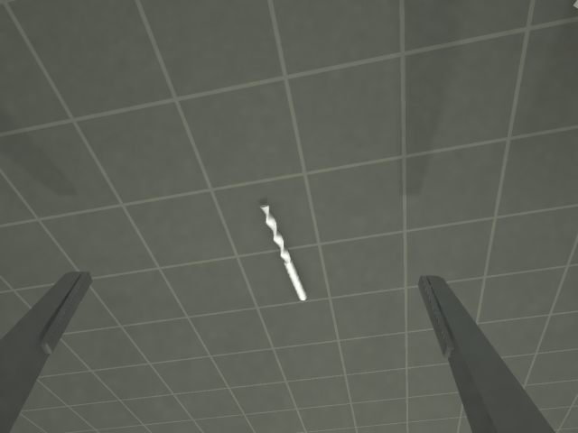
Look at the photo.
The spot at pixel (421, 303) is at a depth of 16 centimeters.
Checking the spot at pixel (95, 295) against the spot at pixel (482, 108), the one with less depth is the spot at pixel (482, 108).
From the camera's viewpoint, the closer of the spot at pixel (334, 82) and the spot at pixel (552, 217) is the spot at pixel (334, 82).
